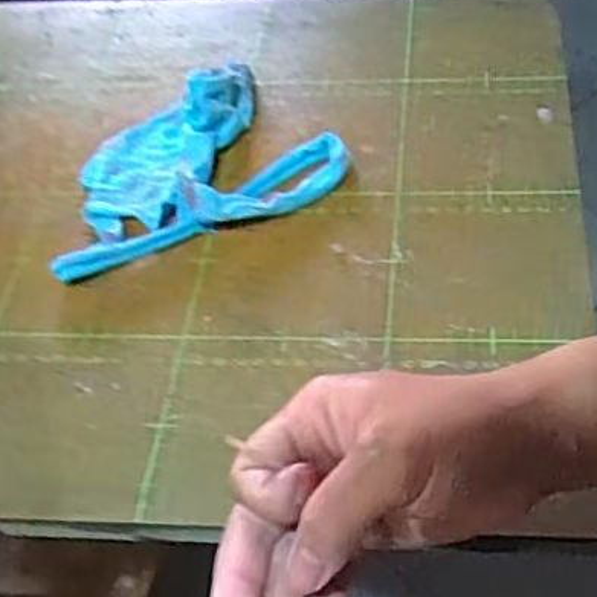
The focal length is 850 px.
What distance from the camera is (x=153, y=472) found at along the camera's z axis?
382 mm

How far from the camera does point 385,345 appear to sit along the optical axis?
406 mm

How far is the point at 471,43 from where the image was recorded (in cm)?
54.6

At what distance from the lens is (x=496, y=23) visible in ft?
1.822

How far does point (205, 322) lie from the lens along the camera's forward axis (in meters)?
0.432

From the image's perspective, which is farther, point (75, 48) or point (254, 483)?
point (75, 48)

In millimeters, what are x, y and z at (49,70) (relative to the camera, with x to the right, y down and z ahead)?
(-165, -152, 586)

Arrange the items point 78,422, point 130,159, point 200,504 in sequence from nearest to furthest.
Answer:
point 200,504, point 78,422, point 130,159

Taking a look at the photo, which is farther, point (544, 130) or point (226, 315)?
point (544, 130)

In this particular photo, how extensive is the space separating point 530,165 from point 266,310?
0.559 ft

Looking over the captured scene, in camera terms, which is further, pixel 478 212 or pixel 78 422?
pixel 478 212

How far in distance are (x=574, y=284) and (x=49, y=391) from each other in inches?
10.15

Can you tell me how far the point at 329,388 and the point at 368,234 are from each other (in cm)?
18.1

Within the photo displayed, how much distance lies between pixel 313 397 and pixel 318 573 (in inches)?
2.28

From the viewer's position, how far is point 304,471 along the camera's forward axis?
0.905 feet

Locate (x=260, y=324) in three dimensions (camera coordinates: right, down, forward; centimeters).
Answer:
(-1.8, 1.3, 42.6)

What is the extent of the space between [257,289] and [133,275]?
0.067 metres

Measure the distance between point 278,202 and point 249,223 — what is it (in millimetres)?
20

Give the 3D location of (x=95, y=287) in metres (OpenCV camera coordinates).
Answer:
(-0.104, -0.006, 0.451)

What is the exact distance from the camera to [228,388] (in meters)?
0.403

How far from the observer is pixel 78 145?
1.752ft

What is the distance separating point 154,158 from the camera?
1.678 ft

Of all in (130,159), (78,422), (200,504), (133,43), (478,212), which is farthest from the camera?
(133,43)
